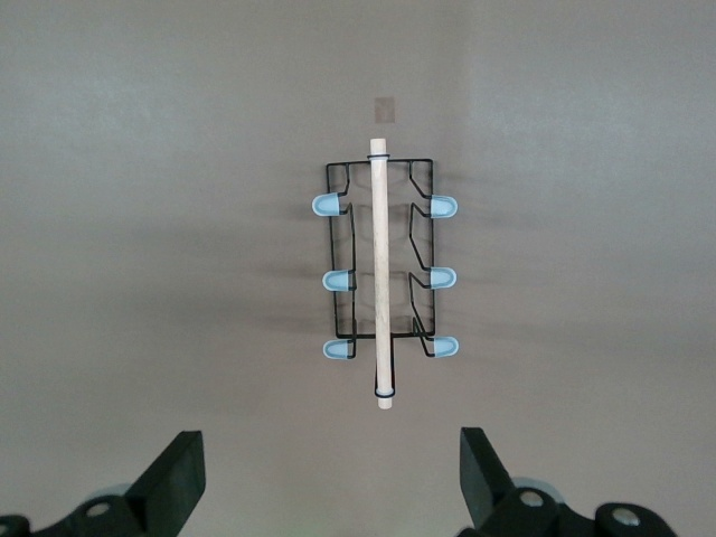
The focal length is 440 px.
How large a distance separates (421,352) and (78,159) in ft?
1.680

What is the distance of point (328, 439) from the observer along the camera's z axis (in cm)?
62.3

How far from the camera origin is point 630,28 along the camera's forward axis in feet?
1.598

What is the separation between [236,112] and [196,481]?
18.83 inches

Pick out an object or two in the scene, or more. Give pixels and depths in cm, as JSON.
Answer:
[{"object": "holder", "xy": [380, 269], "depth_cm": 38.3}]

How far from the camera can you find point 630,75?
498 mm

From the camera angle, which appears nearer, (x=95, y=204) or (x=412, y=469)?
(x=95, y=204)

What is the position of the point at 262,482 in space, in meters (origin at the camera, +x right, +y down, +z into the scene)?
(-0.148, 0.313, 0.645)

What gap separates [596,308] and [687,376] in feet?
0.525

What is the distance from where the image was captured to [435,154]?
1.733ft

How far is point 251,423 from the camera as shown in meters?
0.624

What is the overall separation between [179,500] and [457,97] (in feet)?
1.645

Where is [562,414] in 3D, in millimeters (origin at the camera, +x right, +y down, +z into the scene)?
(277, 195, 595)

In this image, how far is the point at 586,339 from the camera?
57.0 cm

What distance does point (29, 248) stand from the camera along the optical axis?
58.1 cm

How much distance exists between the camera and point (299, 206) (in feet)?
1.807

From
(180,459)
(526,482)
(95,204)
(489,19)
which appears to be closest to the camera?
(180,459)

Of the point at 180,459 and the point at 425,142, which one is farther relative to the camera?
the point at 425,142
